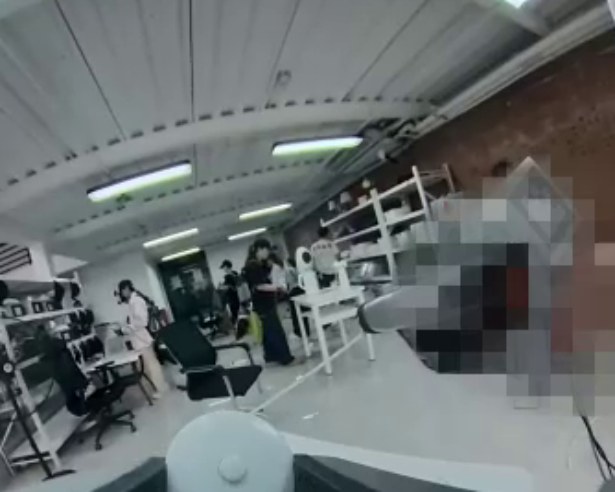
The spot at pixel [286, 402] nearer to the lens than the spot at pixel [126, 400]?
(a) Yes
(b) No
(a)
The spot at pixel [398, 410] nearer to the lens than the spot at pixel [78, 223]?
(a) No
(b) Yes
(b)
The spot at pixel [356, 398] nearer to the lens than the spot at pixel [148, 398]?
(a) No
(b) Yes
(b)
